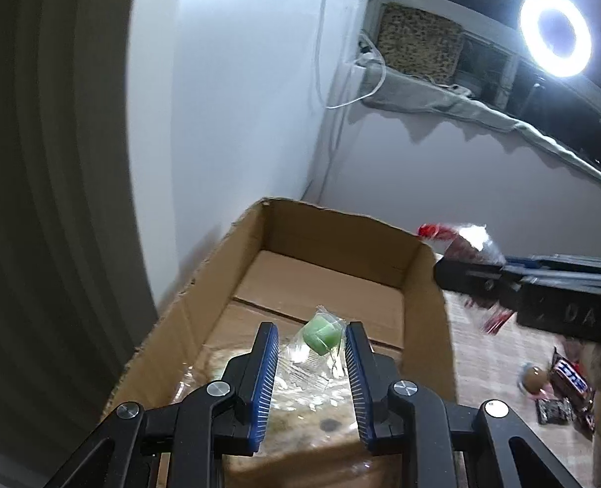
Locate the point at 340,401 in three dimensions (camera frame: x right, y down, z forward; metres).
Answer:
(0.022, 0.089, 0.155)

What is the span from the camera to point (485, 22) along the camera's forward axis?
2.975 feet

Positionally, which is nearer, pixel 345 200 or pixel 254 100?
pixel 254 100

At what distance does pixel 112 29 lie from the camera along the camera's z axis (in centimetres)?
8.1

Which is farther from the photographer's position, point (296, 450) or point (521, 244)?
point (521, 244)

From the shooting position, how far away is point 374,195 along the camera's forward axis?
0.78 m

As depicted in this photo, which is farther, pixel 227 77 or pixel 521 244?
pixel 521 244

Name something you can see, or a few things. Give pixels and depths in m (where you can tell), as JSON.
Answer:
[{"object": "open cardboard box", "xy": [436, 320], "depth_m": 0.200}, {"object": "green sweet", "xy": [320, 333], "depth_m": 0.118}, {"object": "ring light", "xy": [555, 33]}, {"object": "round brown sweet", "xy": [535, 377], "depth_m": 0.203}, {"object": "flat pale packet", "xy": [298, 424], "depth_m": 0.139}]

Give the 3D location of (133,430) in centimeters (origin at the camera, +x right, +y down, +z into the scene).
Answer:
(-4.2, 4.6, 5.7)

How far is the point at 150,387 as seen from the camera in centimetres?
13.9

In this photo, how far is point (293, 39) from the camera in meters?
0.29

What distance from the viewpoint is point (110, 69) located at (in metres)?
0.09

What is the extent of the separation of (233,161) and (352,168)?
0.55 metres

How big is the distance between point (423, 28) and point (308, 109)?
101.4 cm

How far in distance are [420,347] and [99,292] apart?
0.24 m

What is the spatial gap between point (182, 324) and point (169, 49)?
0.506 feet

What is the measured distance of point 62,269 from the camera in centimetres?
19.0

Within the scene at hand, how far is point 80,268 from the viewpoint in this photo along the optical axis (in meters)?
0.18
